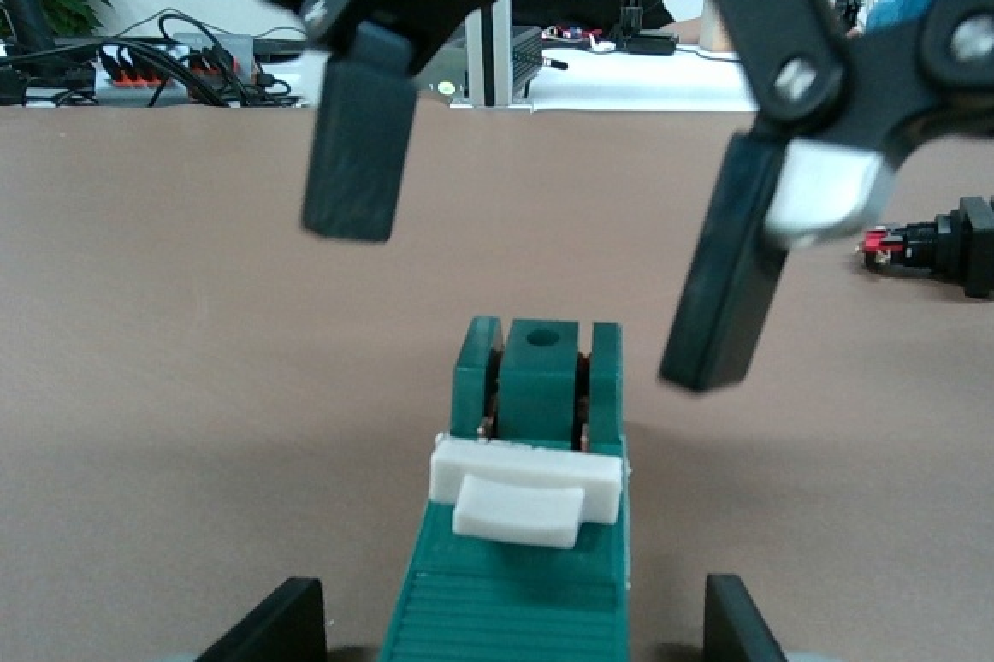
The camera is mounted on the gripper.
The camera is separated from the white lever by 12.6 cm.
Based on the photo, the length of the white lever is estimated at 3.7 cm.
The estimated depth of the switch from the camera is 12.0 cm.
